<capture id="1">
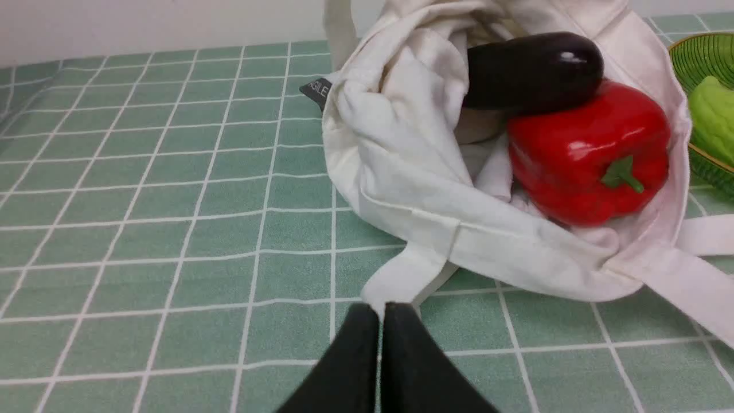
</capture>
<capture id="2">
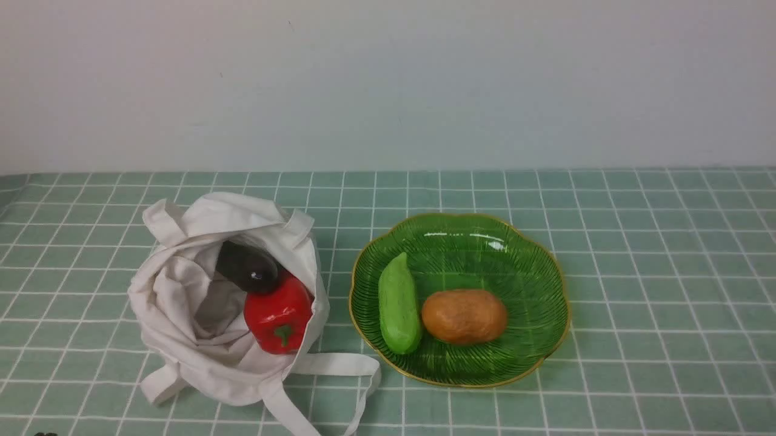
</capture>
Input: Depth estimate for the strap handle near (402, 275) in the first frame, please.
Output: 27.7 cm or so.
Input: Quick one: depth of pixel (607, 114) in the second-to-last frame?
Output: 26.6 cm from the camera.
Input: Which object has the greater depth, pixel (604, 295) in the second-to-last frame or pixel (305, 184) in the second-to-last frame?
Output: Pixel (305, 184) in the second-to-last frame, I'd say.
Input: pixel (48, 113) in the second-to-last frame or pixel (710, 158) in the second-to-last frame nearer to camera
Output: Pixel (710, 158) in the second-to-last frame, I think.
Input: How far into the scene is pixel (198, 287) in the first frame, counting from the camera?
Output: Around 29.6 cm.
